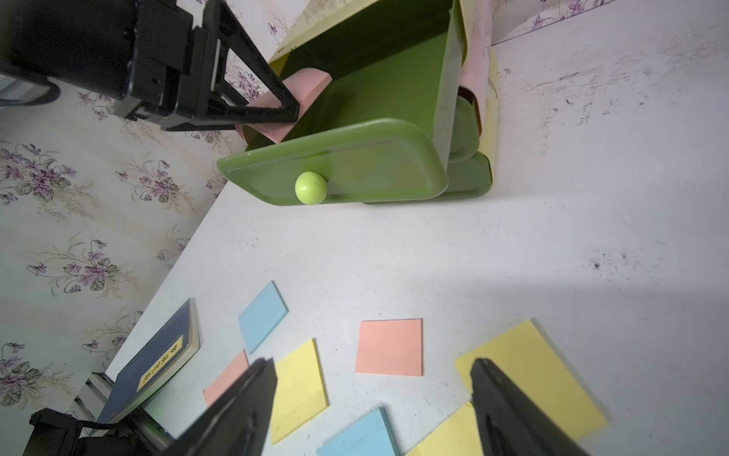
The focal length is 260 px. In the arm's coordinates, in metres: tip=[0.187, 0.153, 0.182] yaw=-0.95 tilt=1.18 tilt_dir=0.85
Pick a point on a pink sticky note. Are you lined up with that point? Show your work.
Pink sticky note: at (391, 339)
Going straight down, the gripper lands at: (465, 411)
Gap right in the picture ≈ -0.066 m
Gap up in the picture ≈ 0.063 m
Picture right, in the arm's axes = (cos(yaw), sin(yaw)) = (cos(-0.95), sin(-0.95)) = (0.582, -0.813)
Picture up, in the arm's axes = (-sin(yaw), cos(yaw)) = (0.813, 0.582)
Move = gap right × picture right + gap up × picture up = -0.066 × (0.582, -0.813) + 0.063 × (0.813, 0.582) = (0.013, 0.090) m
Goal = tip + move = (0.187, 0.153) + (0.013, 0.090) = (0.200, 0.243) m
Distance to move = √(0.013² + 0.090²) = 0.091 m
Lined up (within 0.02 m)? 0.091 ≥ 0.02, so no
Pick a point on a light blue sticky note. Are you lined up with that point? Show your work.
Light blue sticky note: at (267, 311)
Going straight down, the gripper lands at: (465, 411)
Gap right in the picture ≈ -0.271 m
Gap up in the picture ≈ 0.125 m
Picture right, in the arm's axes = (cos(yaw), sin(yaw)) = (cos(-0.95), sin(-0.95)) = (0.582, -0.813)
Picture up, in the arm's axes = (-sin(yaw), cos(yaw)) = (0.813, 0.582)
Move = gap right × picture right + gap up × picture up = -0.271 × (0.582, -0.813) + 0.125 × (0.813, 0.582) = (-0.056, 0.293) m
Goal = tip + move = (0.187, 0.153) + (-0.056, 0.293) = (0.131, 0.446) m
Distance to move = √((-0.056)² + 0.293²) = 0.298 m
Lined up (within 0.02 m)? 0.298 ≥ 0.02, so no
